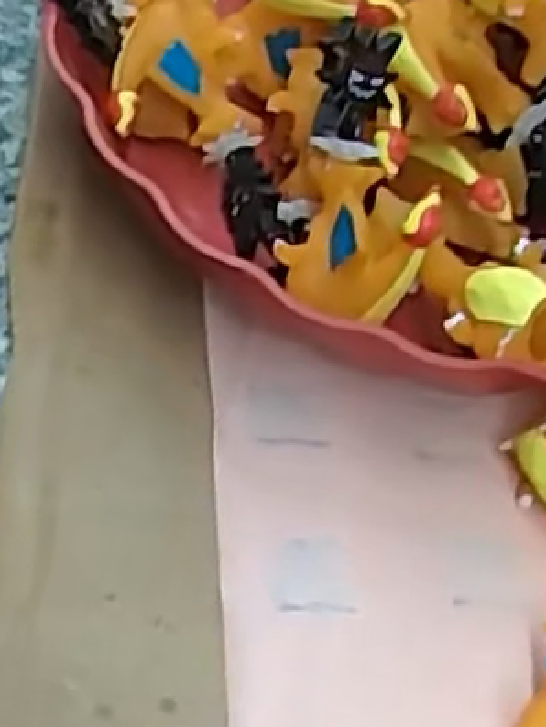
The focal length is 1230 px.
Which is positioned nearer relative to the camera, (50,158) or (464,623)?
(464,623)

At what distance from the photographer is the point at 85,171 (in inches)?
13.70

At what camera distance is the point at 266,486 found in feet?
1.020

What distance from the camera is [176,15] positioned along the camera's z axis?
342mm

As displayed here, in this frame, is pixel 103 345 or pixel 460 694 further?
pixel 103 345

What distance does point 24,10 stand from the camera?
0.387 meters

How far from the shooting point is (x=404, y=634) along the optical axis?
29.8 cm

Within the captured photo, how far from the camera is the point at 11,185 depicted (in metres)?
0.354

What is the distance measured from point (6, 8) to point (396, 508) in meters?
0.202

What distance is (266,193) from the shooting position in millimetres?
328

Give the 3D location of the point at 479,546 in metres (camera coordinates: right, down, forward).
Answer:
(0.052, 0.046, 0.314)

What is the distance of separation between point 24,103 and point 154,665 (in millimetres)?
175

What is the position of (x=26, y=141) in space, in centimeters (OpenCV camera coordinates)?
(-7.3, -6.5, 35.9)

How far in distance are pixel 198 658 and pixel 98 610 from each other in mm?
26

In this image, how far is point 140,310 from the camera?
33.2cm

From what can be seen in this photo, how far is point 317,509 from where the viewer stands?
31.0 cm

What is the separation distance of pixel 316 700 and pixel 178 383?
0.088m

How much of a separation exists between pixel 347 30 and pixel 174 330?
0.295 ft

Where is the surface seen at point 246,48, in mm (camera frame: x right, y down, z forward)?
(-8, -89, 348)

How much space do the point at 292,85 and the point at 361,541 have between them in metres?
0.125
